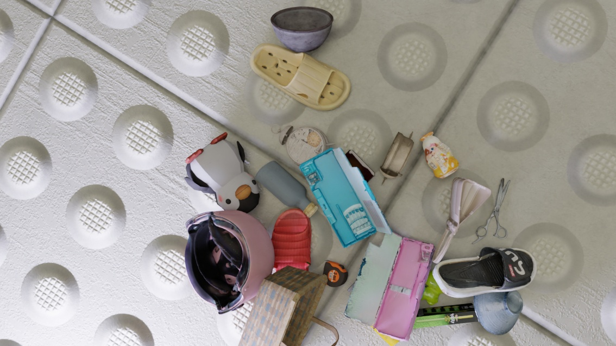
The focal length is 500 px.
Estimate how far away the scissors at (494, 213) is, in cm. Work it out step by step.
Edge pixels: (504, 178), (472, 243)
Actual size across the view ≈ 17.1 cm
Apparent size = √((504 − 472)² + (243 − 178)²) = 72 px
Distance from the camera = focal length × actual size ÷ apparent size = 500 × 17.1 ÷ 72 = 118.8 cm
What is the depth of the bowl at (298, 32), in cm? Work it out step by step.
Edge pixels: (270, 20), (333, 20)
Actual size across the view ≈ 14.9 cm
Apparent size = 333 − 270 = 63 px
Distance from the camera = focal length × actual size ÷ apparent size = 500 × 14.9 ÷ 63 = 118.3 cm
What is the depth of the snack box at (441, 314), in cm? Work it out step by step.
Edge pixels: (415, 320), (475, 313)
Actual size across the view ≈ 14.1 cm
Apparent size = √((475 − 415)² + (320 − 313)²) = 60 px
Distance from the camera = focal length × actual size ÷ apparent size = 500 × 14.1 ÷ 60 = 117.5 cm
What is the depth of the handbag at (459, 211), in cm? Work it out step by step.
Edge pixels: (488, 188), (432, 262)
Actual size across the view ≈ 20.6 cm
Apparent size = √((488 − 432)² + (262 − 188)²) = 93 px
Distance from the camera = focal length × actual size ÷ apparent size = 500 × 20.6 ÷ 93 = 110.8 cm
